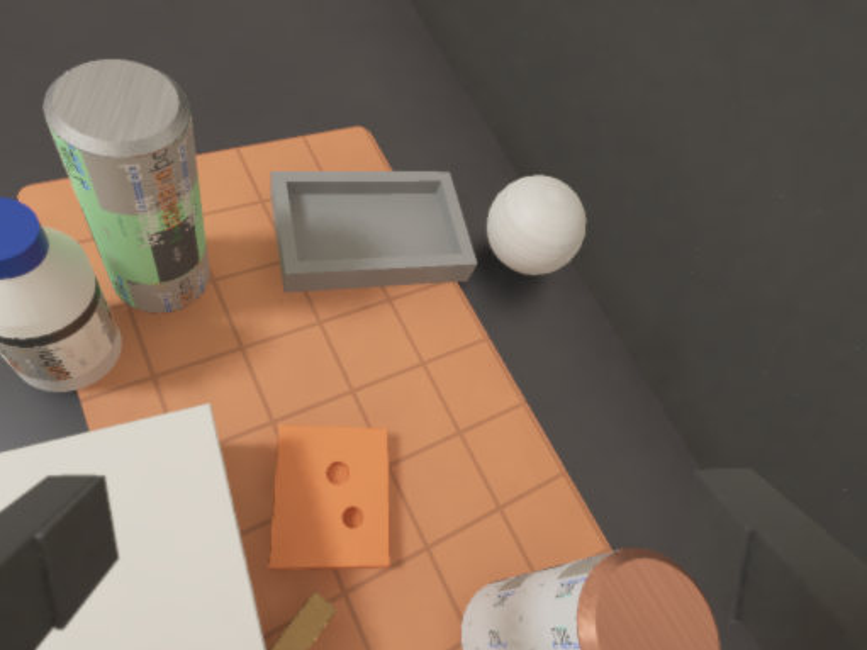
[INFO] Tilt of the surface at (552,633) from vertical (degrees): 0
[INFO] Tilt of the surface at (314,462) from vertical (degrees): 90
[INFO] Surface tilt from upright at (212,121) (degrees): 90
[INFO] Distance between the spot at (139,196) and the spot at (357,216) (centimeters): 17
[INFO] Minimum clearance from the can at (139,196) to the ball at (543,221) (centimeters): 18
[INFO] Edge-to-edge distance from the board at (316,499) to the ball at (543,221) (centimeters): 14
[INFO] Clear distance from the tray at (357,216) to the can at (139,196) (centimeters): 4
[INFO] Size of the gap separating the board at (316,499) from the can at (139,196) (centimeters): 9
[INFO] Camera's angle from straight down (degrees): 32
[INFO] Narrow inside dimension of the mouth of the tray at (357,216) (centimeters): 6
